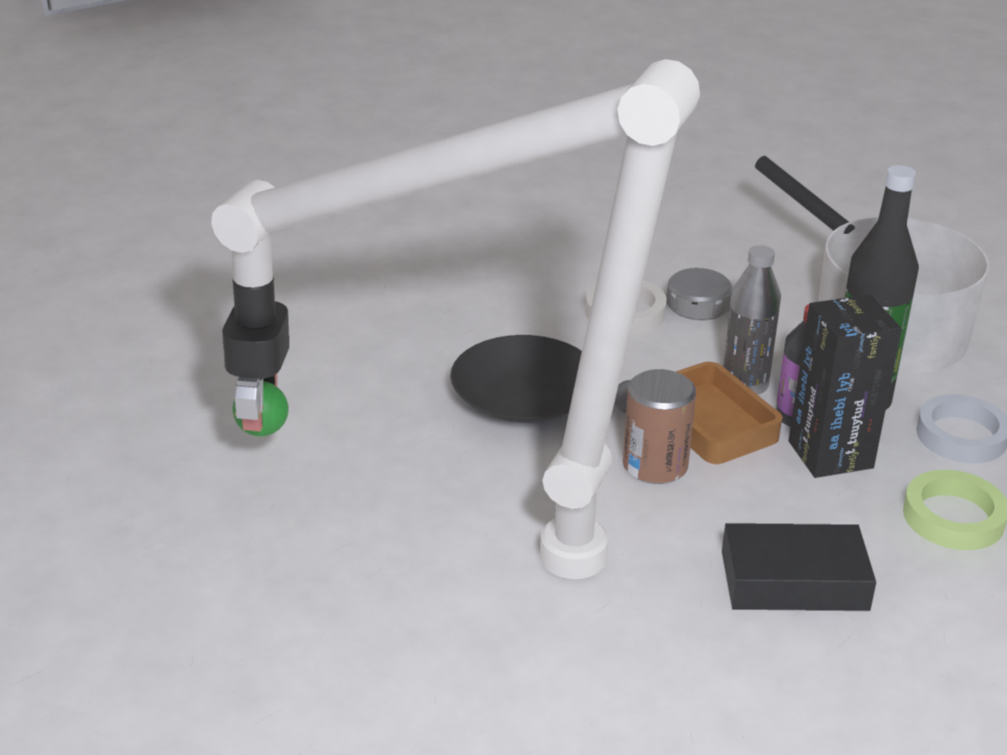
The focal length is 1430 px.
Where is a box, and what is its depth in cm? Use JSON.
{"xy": [843, 384], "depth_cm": 153.3}
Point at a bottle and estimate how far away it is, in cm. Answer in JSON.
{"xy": [753, 321], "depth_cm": 167.3}
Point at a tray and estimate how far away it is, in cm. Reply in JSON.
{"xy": [728, 415], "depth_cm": 169.4}
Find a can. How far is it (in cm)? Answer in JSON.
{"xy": [699, 294], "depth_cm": 186.1}
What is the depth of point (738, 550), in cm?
143.9
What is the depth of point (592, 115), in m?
1.187
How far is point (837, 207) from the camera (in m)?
2.140
